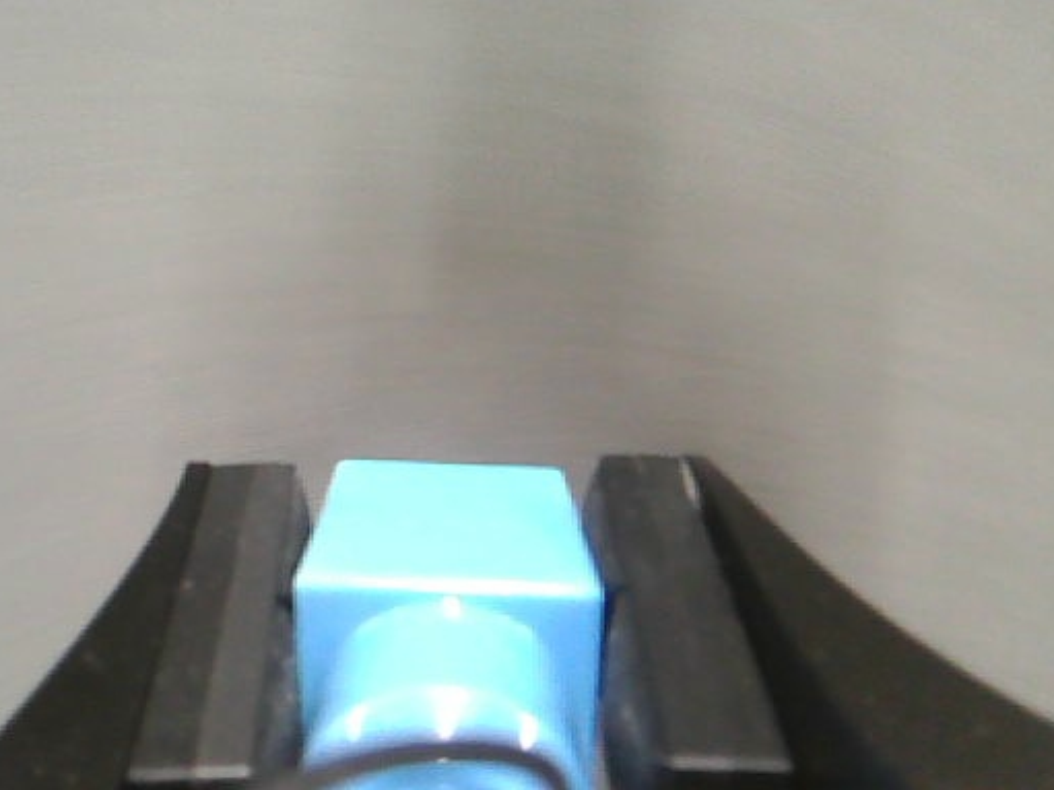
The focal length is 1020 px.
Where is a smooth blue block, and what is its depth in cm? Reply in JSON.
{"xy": [450, 595], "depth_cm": 8.8}
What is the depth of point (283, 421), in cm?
26.6
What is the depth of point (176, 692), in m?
0.076
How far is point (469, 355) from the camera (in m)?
0.268
